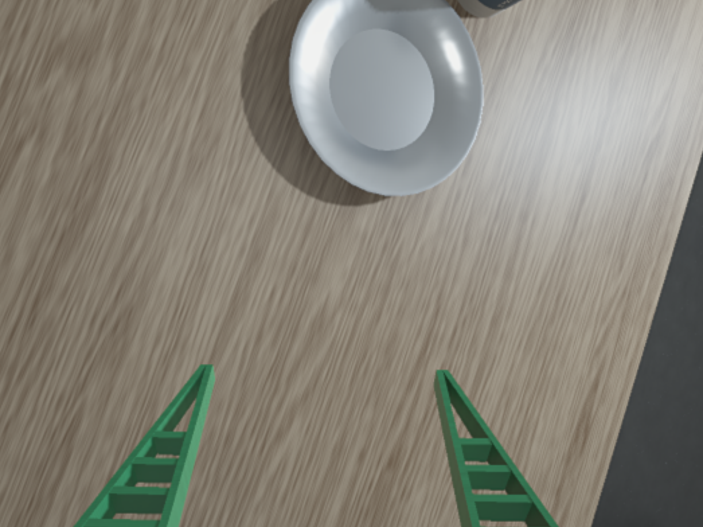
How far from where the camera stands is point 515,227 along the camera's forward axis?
40.4 centimetres

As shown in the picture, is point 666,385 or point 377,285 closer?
point 377,285

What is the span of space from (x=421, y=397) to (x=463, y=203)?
145 millimetres

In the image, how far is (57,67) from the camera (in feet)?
0.876

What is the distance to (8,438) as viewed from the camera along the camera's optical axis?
266 millimetres

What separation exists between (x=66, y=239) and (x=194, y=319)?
0.269 feet

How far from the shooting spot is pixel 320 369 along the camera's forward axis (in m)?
0.341

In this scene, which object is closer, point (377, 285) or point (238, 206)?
point (238, 206)

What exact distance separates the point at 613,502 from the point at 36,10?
1.806 meters

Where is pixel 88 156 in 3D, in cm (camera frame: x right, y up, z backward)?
(-14.4, 5.8, -27.5)

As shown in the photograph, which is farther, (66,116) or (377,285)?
(377,285)

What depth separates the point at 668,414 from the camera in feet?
5.380

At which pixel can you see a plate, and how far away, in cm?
[386,82], 34.6 cm

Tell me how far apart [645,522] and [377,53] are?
5.968ft

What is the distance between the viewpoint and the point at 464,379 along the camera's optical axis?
39.1 centimetres

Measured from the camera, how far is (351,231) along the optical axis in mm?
345

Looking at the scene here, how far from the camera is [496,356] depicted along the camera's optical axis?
403 millimetres

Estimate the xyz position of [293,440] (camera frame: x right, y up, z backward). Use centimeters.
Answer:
(-3.8, -11.6, -33.5)
